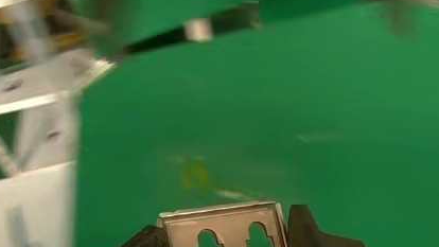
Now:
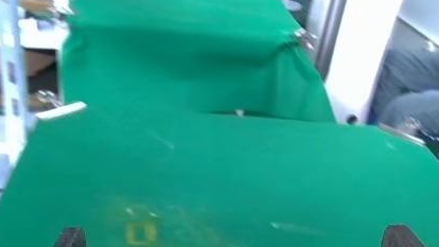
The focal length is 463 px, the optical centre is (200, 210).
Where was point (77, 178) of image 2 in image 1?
[129, 139]
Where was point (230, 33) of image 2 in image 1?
out of view
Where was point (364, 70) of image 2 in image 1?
out of view
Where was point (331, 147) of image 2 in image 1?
[348, 39]
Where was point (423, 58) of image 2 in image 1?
out of view
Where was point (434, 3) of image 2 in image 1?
out of view
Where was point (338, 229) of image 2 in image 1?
[364, 126]
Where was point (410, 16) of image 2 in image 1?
out of view
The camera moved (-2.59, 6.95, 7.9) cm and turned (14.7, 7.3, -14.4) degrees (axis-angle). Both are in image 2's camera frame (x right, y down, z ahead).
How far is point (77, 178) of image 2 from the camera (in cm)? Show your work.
In image 1: (129, 139)
Lens distortion: small
With the camera's turn undone = (129, 139) rotated by (-14.7, -7.3, 14.4) degrees = (74, 234)
Disparity in y = 234 - 178 = 56 px
Pixels from centre = 234 - 210 = 24 px
Depth = (focal length * move down - pixels from centre * move ahead) / disparity = (463 * 6.95 - 24 * 7.9) / 56 = (3217.85 - 189.6) / 56 = 3028.25 / 56 = 54.1 cm
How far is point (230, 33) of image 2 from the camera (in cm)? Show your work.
In image 1: out of view, so can't triangulate
Depth by eye ≈ 107.6 cm
